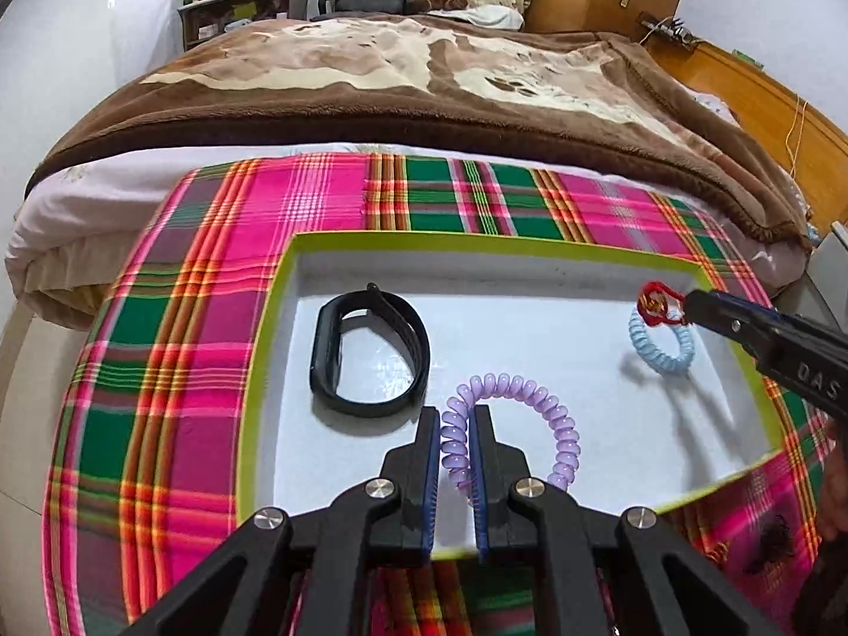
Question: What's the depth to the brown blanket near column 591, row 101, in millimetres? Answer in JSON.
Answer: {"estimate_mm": 791}

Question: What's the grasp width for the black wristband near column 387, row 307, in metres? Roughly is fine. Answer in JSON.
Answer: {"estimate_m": 0.05}

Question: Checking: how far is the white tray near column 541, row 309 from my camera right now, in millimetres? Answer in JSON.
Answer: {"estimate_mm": 212}

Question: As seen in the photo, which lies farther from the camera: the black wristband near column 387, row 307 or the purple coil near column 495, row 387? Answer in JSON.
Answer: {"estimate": "black wristband"}

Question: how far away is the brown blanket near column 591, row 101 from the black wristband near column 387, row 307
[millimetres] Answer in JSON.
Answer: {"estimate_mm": 941}

